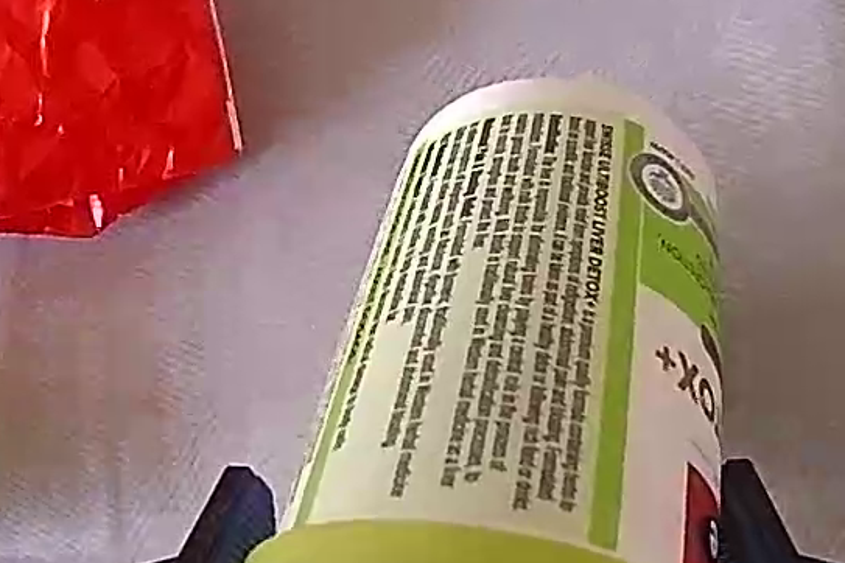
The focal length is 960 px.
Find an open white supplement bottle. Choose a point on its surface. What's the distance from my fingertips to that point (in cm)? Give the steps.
Where the fingertips would meet: at (495, 513), depth ~ 12.9 cm
Open white supplement bottle: at (528, 383), depth ~ 9.8 cm
Ahead = object depth - fingertip depth = 9.8 - 12.9 = -3.1 cm
Right of the fingertips ~ 0.3 cm
Down from the fingertips ~ -2.3 cm
Distance = sqrt(ahead**2 + right**2 + down**2) = sqrt((-3.1)**2 + 0.3**2 + (-2.3)**2) = 3.9 cm
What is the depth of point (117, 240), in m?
0.190
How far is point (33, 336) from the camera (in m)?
0.187
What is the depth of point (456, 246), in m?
0.114
